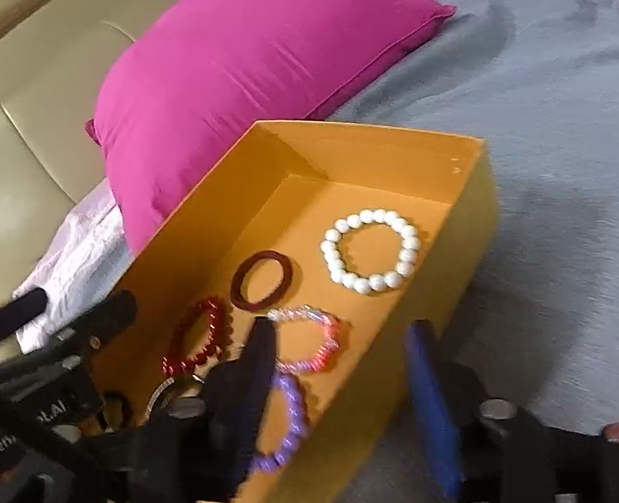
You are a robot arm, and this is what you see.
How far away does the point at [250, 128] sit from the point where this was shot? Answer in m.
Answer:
About 0.330 m.
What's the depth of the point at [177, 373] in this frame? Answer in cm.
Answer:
Around 27.0 cm.
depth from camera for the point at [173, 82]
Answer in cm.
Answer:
Maybe 37.4 cm.
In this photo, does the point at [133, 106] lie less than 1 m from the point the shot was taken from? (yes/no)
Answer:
yes
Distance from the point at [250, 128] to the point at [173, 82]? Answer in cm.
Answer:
About 11.6 cm apart.
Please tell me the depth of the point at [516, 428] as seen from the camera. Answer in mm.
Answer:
Roughly 68 mm.
